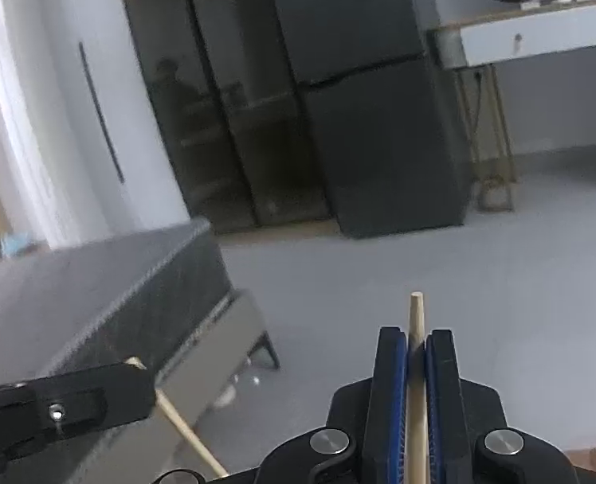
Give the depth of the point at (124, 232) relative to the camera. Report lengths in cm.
approx. 266.8 cm
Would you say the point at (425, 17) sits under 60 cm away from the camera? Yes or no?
no
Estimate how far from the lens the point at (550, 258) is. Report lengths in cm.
approx. 132.6 cm
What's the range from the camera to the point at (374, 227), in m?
approx. 1.877 m
